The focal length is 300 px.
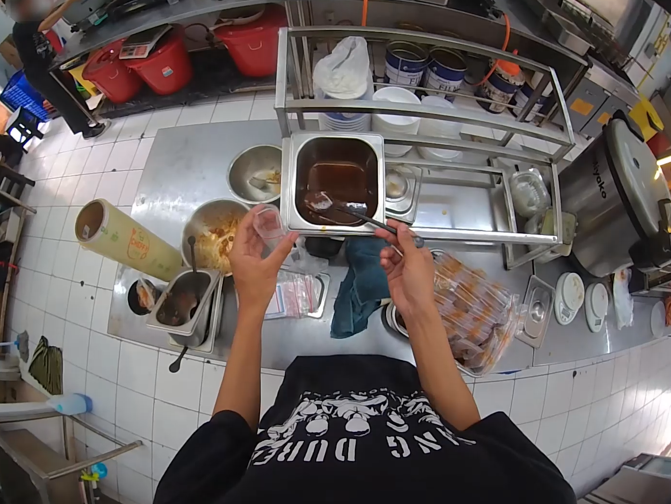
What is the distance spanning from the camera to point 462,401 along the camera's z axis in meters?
0.383

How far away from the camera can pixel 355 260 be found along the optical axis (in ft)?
2.273

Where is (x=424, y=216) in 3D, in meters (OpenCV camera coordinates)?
(0.238, -0.092, 0.759)

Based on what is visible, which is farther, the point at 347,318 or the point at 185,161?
the point at 185,161

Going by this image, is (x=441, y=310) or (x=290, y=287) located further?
(x=290, y=287)

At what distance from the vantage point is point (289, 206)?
1.592 feet

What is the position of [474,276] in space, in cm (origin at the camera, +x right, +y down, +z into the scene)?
(32.8, 5.7, 63.7)

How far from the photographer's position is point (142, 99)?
69.78 inches

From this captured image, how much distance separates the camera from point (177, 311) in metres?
0.568

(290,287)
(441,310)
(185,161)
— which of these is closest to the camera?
(441,310)

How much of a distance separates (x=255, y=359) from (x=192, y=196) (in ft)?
1.840

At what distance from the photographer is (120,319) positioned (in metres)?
0.653

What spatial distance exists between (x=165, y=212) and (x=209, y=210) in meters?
0.176

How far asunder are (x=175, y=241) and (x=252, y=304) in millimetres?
451

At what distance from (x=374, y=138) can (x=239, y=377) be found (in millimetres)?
452

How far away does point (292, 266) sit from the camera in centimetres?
67.1

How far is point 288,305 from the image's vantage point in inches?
26.06

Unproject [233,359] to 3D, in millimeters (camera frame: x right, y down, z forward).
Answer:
(-144, 158, 394)

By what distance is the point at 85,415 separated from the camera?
1223mm

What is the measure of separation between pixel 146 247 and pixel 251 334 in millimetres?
339

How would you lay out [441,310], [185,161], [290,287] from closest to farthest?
[441,310], [290,287], [185,161]

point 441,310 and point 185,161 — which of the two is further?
point 185,161

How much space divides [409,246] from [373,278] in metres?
0.252
